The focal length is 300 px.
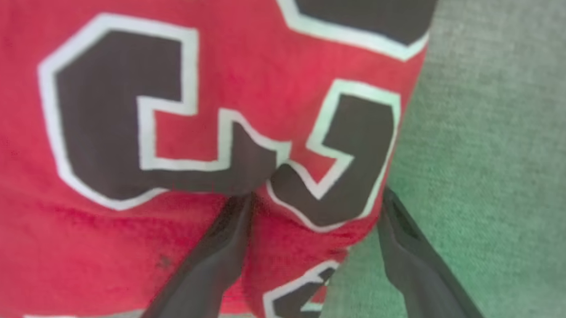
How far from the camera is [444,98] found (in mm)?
80

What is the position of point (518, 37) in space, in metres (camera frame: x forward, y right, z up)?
(0.073, 0.063, 0.032)

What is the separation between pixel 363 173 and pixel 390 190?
2.8 centimetres

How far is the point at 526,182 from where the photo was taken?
0.265ft

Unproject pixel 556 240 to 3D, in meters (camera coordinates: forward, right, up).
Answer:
(0.083, 0.082, -0.025)

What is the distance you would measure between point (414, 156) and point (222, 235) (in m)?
0.059

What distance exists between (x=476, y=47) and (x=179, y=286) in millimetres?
95

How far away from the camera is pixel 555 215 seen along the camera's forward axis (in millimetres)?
81

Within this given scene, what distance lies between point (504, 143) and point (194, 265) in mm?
89

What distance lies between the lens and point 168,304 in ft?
0.215

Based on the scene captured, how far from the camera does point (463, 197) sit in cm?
8.6

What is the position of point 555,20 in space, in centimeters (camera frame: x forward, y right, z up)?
(7.0, 7.2, 3.7)

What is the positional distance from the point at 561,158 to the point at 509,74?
0.029 meters

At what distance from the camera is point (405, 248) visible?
0.076m

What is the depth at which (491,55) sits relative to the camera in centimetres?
7.5

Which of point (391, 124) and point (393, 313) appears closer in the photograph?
point (391, 124)

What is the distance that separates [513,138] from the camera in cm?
7.9

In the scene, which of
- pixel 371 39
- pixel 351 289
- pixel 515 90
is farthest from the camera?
pixel 351 289

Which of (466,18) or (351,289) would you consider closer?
(466,18)

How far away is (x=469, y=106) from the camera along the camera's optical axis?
7.9 centimetres

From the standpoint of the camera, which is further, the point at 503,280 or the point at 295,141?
the point at 503,280

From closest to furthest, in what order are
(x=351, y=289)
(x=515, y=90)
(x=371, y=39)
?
1. (x=371, y=39)
2. (x=515, y=90)
3. (x=351, y=289)
